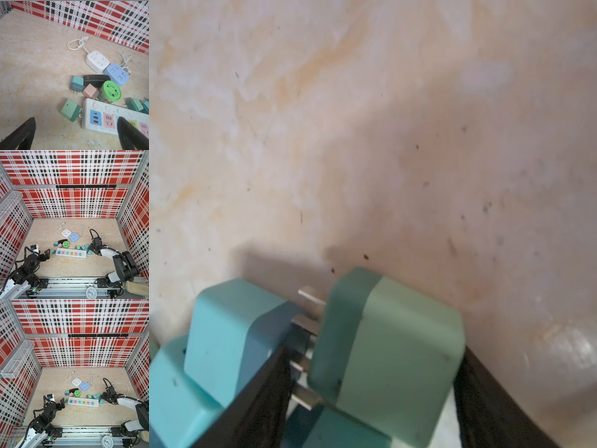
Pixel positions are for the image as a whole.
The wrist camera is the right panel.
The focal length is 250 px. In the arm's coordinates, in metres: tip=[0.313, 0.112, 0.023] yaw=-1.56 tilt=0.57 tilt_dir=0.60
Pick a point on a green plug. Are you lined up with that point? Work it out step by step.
Green plug: pixel (400, 341)
Where the gripper would land: (364, 361)
Error right in the image ≈ 0.016 m
Error up in the image ≈ 0.015 m
Image right, in the arm's axes = (cos(yaw), sin(yaw)) = (cos(-1.56), sin(-1.56)) = (0.011, -1.000)
Image up, in the arm's axes = (-sin(yaw), cos(yaw)) = (1.000, 0.011)
Move = error right × image right + error up × image up = 0.016 × (0.011, -1.000) + 0.015 × (1.000, 0.011) = (0.015, -0.016) m
Goal = tip + move = (0.313, 0.112) + (0.015, -0.016) = (0.328, 0.096) m
Distance to move = √(0.015² + (-0.016)²) = 0.022 m
Lined up (within 0.02 m)? 0.022 ≥ 0.02, so no
